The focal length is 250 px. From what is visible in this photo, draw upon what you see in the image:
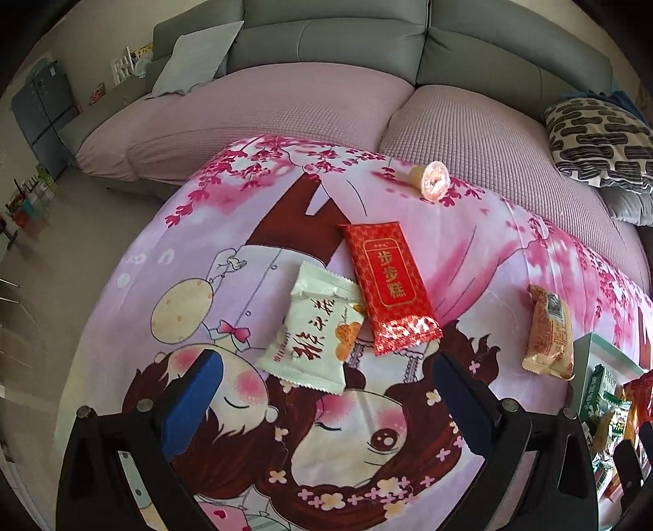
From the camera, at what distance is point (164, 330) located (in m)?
0.182

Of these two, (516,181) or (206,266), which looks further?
(516,181)

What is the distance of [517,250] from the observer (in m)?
0.218

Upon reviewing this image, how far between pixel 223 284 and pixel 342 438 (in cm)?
15.4

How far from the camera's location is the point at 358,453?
148 millimetres

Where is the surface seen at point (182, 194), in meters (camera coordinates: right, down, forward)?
(-0.174, -0.106, 0.257)

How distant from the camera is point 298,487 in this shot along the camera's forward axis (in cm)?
13.4

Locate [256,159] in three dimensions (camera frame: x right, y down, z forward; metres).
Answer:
(-0.091, -0.159, 0.292)

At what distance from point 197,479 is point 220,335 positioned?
0.407 feet

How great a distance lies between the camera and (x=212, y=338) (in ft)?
0.588

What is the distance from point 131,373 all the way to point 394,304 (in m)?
0.240

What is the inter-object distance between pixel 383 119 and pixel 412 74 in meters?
0.412

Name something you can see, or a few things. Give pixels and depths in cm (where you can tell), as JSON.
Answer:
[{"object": "small round jelly cup", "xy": [433, 179], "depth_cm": 24.0}, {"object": "red packet", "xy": [388, 283], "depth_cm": 19.3}, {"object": "white snack packet", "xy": [316, 336], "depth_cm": 17.0}, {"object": "orange biscuit pack", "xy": [548, 331]}]

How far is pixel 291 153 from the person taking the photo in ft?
0.977

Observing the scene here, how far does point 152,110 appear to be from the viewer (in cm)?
57.2

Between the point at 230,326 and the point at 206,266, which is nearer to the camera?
the point at 230,326

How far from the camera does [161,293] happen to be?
0.199 meters
